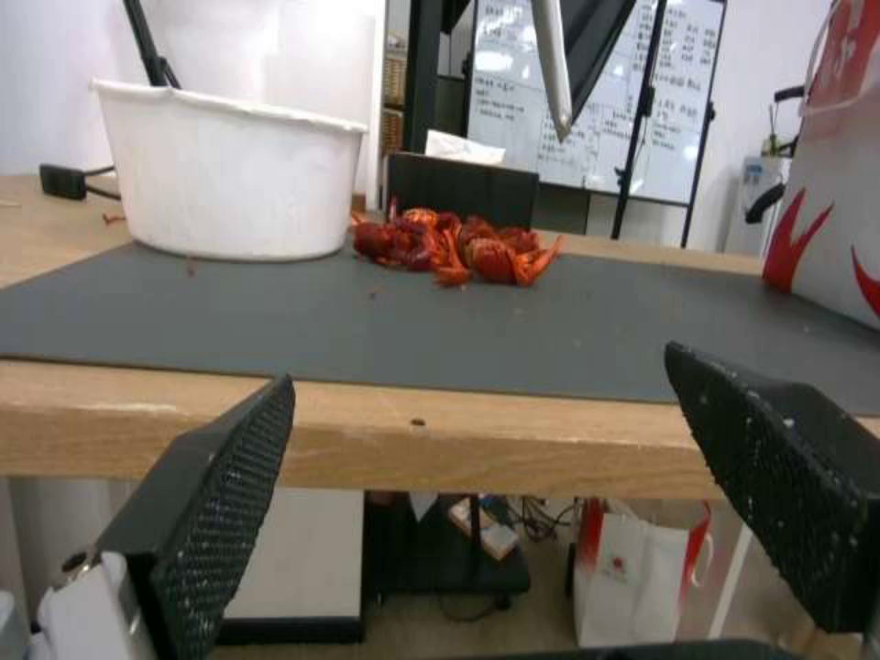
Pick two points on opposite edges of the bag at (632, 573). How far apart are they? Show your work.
Real size: about 26.9 cm
Opposite edges: (574, 572), (694, 576)
Apparent size = sqrt((694 - 574)^2 + (576 - 572)^2) = 120 px
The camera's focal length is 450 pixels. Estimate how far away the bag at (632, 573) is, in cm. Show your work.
Distance = focal length * real size / apparent size = 450 * 26.9 / 120 = 100.9 cm
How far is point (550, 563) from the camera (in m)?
1.322
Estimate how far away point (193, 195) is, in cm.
32.1
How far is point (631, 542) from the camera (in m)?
1.014
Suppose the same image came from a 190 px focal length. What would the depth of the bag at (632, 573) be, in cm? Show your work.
Distance = focal length * real size / apparent size = 190 * 26.9 / 120 = 42.6 cm
